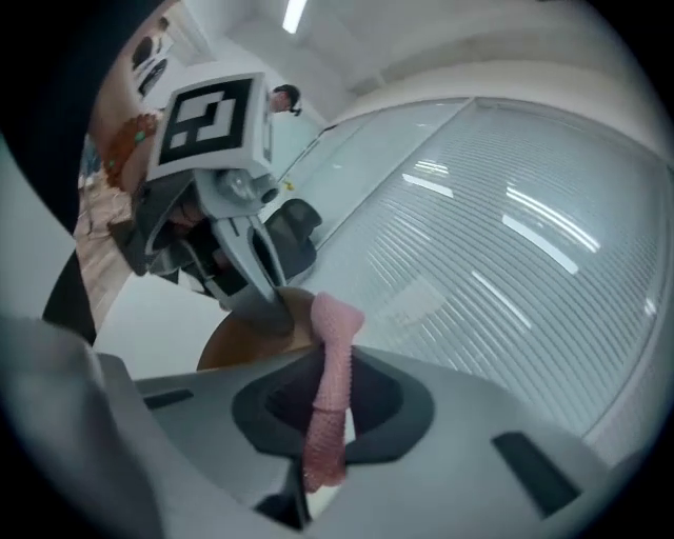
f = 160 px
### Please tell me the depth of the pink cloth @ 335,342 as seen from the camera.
0.096m

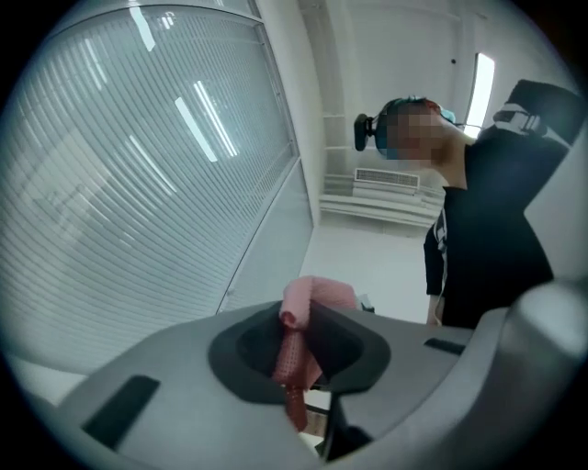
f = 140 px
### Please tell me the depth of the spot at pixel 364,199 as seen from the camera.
1.715m

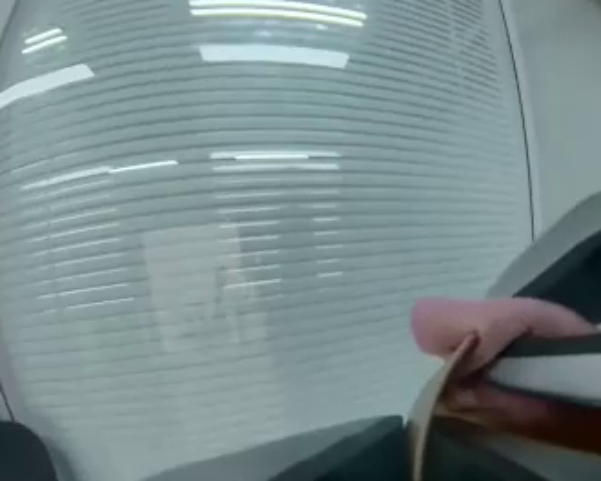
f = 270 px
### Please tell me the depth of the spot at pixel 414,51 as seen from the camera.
0.463m

